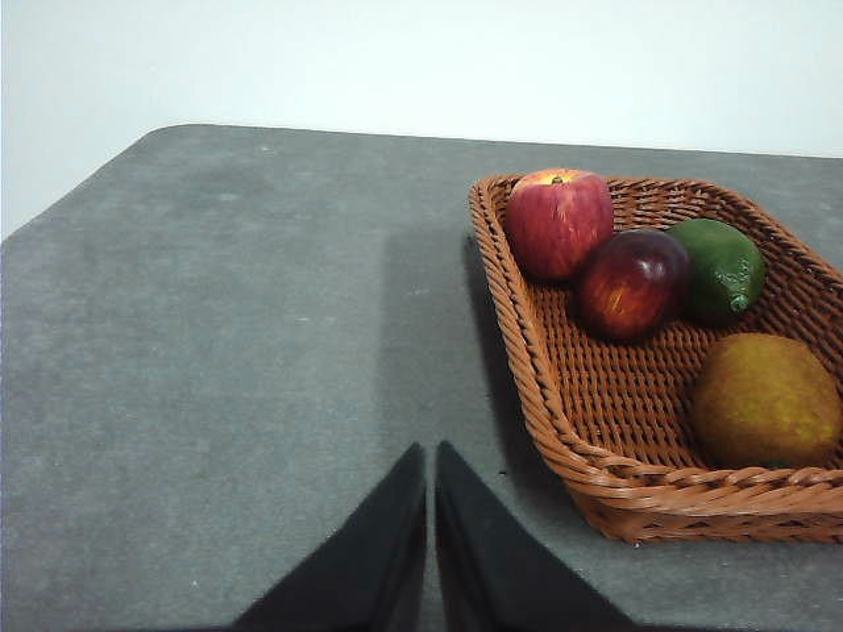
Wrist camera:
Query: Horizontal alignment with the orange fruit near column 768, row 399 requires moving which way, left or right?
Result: right
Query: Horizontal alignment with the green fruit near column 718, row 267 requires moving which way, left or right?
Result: right
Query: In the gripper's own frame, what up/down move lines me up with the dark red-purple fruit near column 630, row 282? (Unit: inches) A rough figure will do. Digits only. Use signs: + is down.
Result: 1
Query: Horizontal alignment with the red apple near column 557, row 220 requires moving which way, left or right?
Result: right
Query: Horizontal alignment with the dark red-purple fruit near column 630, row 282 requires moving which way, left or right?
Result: right
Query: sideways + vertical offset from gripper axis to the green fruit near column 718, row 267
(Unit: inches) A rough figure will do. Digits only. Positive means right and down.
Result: [6, 1]
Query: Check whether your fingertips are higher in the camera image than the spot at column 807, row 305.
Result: No
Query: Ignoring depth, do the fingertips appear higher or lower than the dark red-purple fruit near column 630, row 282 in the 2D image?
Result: Lower
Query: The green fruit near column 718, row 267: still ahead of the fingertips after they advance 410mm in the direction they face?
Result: No
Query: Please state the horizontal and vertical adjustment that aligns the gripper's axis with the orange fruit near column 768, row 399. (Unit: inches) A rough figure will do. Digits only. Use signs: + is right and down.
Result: [5, 2]
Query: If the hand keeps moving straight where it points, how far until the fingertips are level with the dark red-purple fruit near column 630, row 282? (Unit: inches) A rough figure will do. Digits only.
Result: 8
